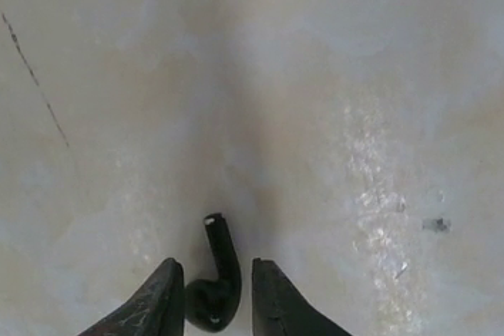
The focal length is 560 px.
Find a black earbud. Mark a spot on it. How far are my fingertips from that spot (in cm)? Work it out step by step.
Where the fingertips would meet: pixel (220, 268), depth: about 14.9 cm
Black earbud: pixel (211, 301), depth: about 15.7 cm
Forward = object depth - fingertip depth = 15.7 - 14.9 = 0.8 cm
Right of the fingertips: about -0.3 cm
Down from the fingertips: about 1.0 cm
Straight-line distance = sqrt(forward^2 + right^2 + down^2) = sqrt(0.8^2 + (-0.3)^2 + 1.0^2) = 1.3 cm
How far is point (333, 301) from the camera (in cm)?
16.1
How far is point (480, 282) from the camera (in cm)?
15.9
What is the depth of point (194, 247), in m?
0.159
